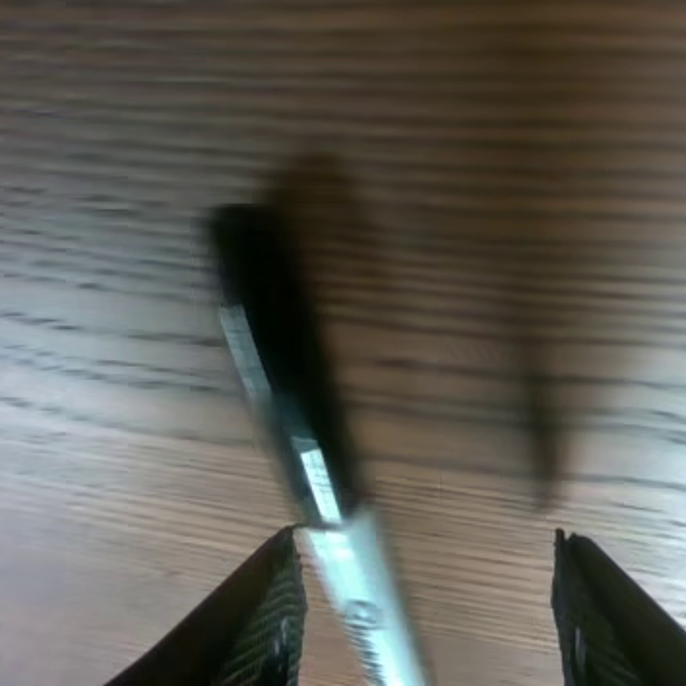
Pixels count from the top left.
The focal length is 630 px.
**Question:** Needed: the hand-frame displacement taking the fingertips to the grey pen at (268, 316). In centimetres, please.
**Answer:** 2.4 cm to the left, 3.5 cm up, 1.4 cm forward

